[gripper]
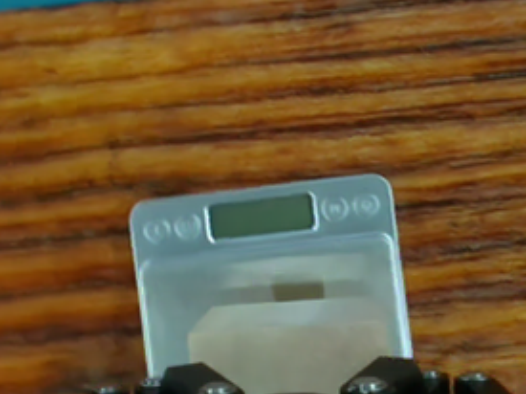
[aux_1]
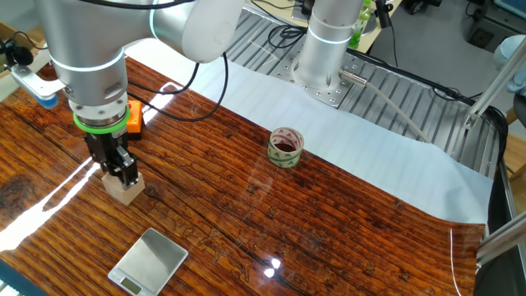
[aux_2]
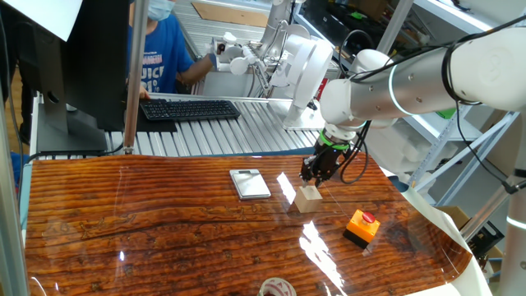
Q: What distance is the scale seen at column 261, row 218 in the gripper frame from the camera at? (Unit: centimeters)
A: 34.4 cm
